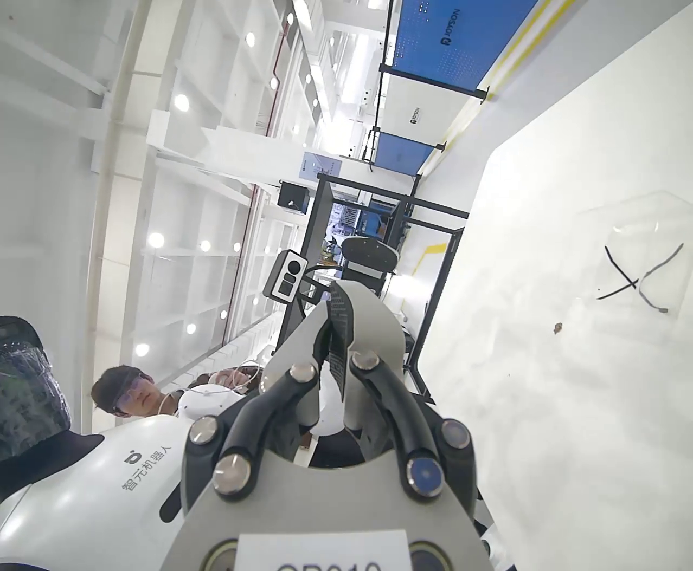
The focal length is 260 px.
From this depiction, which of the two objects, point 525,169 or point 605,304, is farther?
point 525,169

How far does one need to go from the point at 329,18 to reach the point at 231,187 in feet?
10.196

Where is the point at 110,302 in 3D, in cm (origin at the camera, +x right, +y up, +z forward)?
(-230.9, -17.6, 240.7)

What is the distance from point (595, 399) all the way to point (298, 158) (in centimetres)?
304.8

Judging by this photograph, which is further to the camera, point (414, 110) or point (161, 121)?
point (414, 110)

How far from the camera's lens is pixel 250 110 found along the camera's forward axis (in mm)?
3582

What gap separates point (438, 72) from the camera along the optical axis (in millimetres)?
2252

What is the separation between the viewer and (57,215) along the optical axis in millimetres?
1938

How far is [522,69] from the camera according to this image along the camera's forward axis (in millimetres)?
1749

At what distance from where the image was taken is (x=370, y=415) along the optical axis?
0.270 ft

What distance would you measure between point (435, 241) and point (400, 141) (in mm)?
1803

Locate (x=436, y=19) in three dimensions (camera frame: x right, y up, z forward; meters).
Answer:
(0.651, 1.921, 1.761)

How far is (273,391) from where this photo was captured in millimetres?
78

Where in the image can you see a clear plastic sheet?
[607, 238]

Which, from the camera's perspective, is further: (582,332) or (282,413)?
(582,332)

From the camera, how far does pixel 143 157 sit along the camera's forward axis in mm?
2214

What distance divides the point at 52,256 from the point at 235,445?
3.115 metres

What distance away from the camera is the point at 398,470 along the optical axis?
0.061 metres
